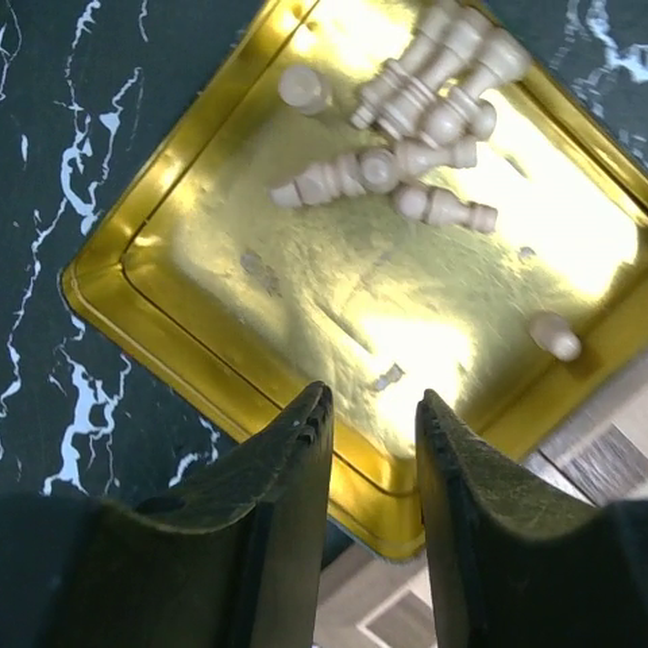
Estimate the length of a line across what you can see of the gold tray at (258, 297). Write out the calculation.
True span ~ 17.1 cm
Opposite edges: (197, 100), (576, 406)
Apparent span = sqrt((576 - 197)**2 + (406 - 100)**2) = 487 px
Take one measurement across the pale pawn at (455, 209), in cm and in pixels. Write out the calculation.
True span ~ 4.2 cm
Opposite edges: (391, 199), (498, 216)
Apparent span = sqrt((498 - 391)**2 + (216 - 199)**2) = 108 px
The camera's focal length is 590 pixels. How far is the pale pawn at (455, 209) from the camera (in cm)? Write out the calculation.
Distance = focal length * true span / apparent span = 590 * 4.2 / 108 = 22.9 cm
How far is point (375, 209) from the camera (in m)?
0.240
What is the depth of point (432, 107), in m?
0.199
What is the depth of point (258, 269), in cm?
24.8
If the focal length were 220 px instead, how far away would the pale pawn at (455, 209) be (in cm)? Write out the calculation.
Distance = focal length * true span / apparent span = 220 * 4.2 / 108 = 8.6 cm
